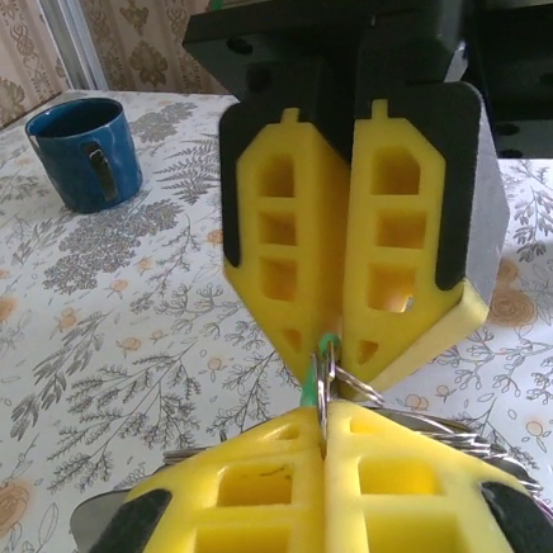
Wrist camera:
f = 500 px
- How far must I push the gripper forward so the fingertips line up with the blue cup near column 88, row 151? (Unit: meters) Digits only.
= 0.364
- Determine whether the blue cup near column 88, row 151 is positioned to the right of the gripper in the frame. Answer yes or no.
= No
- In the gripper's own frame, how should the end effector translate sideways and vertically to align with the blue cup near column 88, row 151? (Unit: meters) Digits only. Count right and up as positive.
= (-0.207, -0.041)
